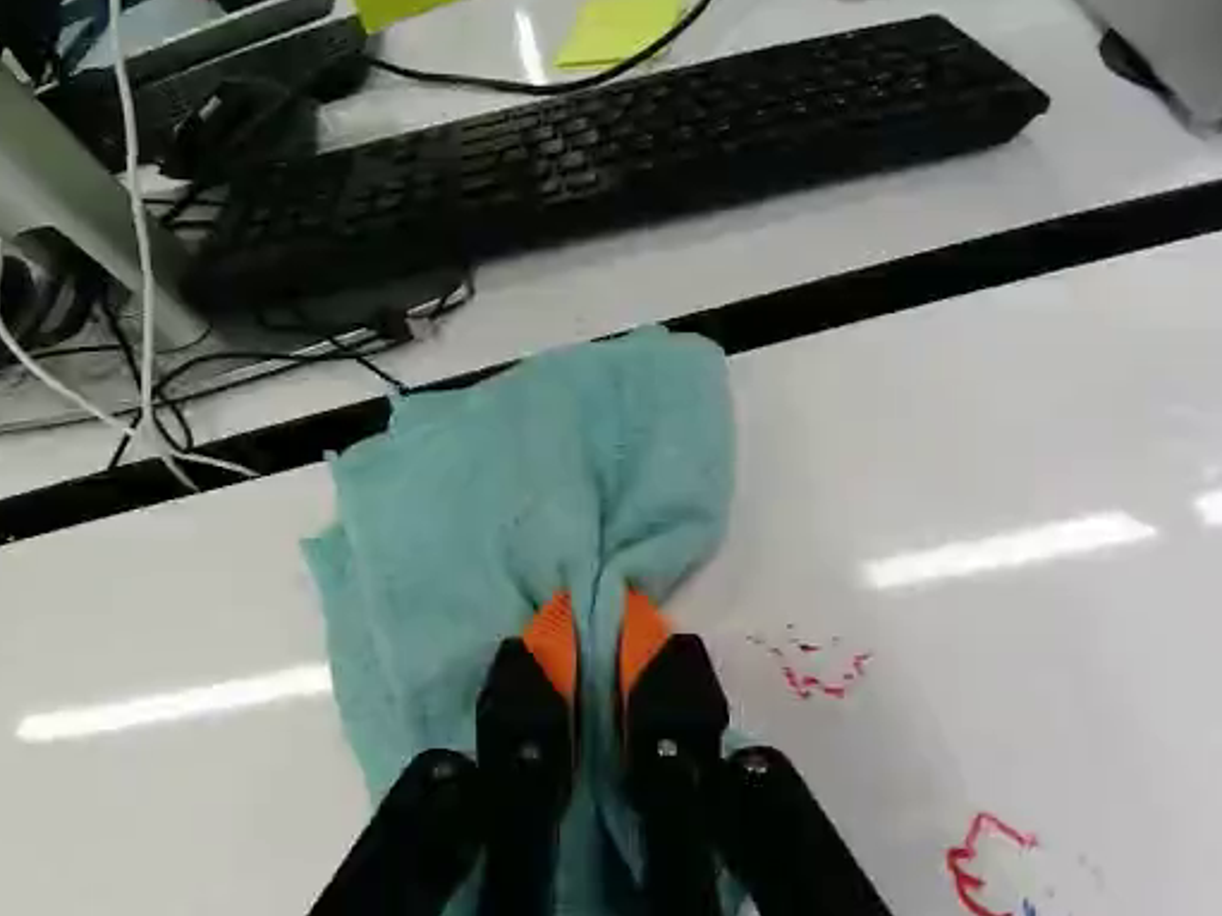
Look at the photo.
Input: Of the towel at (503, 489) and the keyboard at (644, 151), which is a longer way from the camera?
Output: keyboard
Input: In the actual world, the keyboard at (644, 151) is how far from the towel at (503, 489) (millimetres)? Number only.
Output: 198
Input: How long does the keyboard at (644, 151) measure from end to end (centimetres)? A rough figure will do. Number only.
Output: 44
